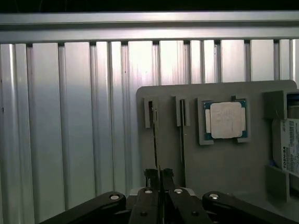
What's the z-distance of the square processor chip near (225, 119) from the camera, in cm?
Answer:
Somewhere near 24.4 centimetres.
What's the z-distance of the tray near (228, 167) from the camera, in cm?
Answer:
Somewhere near 25.9 centimetres.
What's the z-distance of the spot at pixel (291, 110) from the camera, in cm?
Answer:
Somewhere near 21.8 centimetres.
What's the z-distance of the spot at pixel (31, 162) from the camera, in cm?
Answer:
Somewhere near 25.7 centimetres.
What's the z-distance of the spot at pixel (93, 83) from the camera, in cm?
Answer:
Somewhere near 26.1 centimetres.
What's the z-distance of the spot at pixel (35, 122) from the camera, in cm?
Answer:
Somewhere near 25.6 centimetres.
